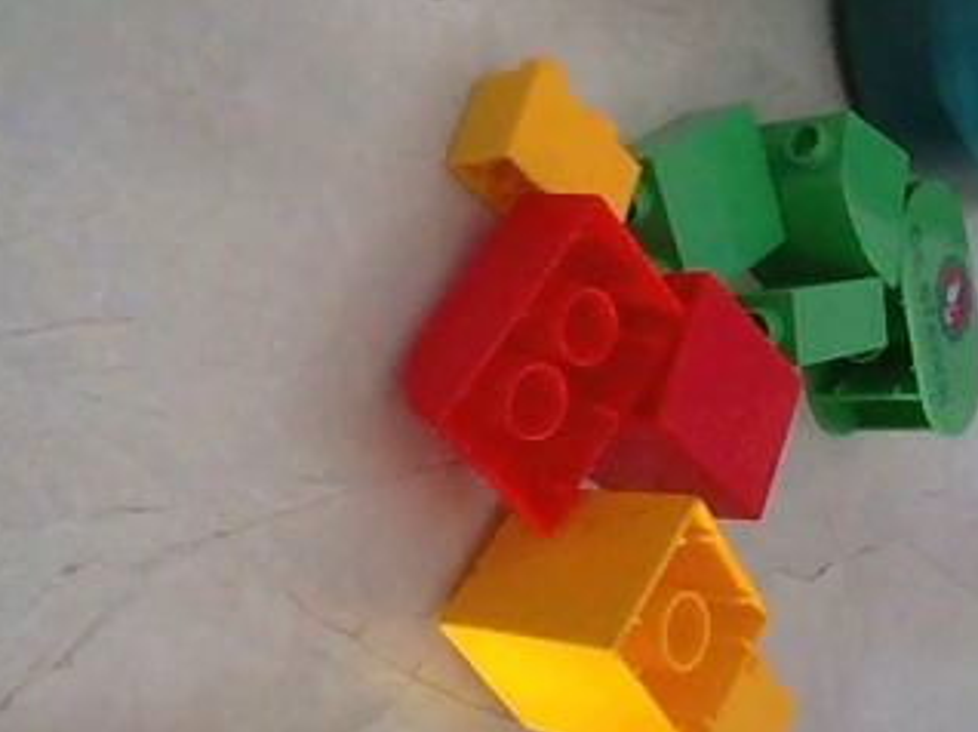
Does the green lego at pixel column 834, row 318 fall inside the left half of the frame?
Answer: no
Looking from the camera, on which side of the green lego at pixel column 834, row 318 would you fail to find the red lego at pixel column 545, row 339, left or right?
Answer: right
